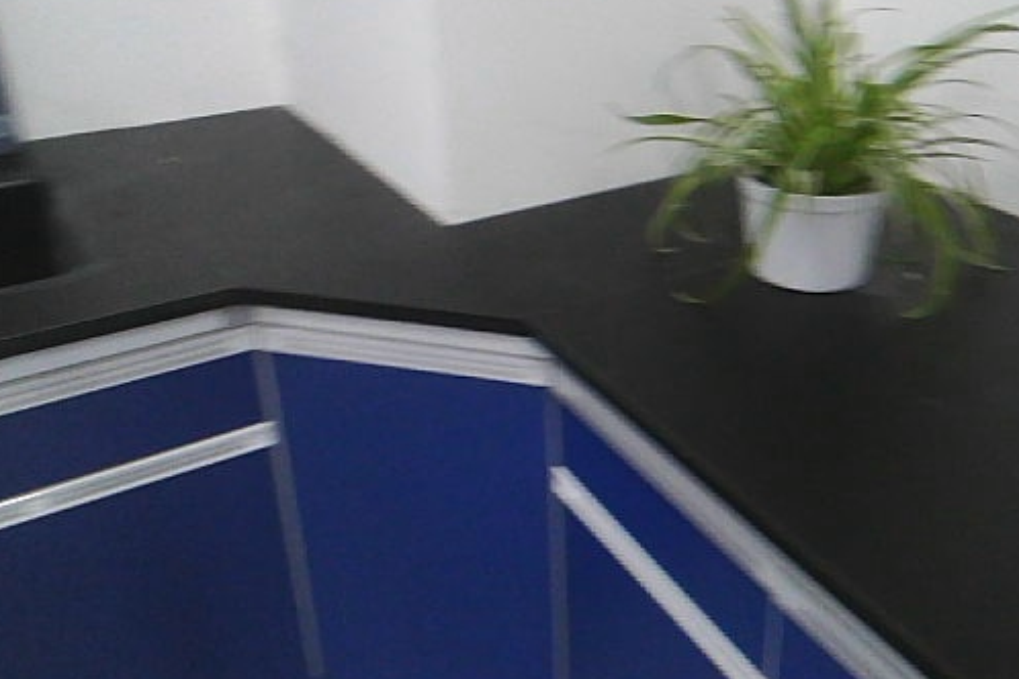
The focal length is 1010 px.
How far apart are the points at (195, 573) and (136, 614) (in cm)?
8.7
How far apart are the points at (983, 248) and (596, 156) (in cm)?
54.2
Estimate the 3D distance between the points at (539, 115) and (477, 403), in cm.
41.0
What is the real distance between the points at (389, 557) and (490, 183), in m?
0.537
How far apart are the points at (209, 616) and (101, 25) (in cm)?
99.8
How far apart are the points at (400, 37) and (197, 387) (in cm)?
55.4
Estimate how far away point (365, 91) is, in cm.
160.7
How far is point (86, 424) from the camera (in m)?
1.204
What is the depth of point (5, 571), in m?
1.208
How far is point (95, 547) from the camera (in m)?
1.268
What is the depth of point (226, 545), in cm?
137.2
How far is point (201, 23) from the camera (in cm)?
179.4
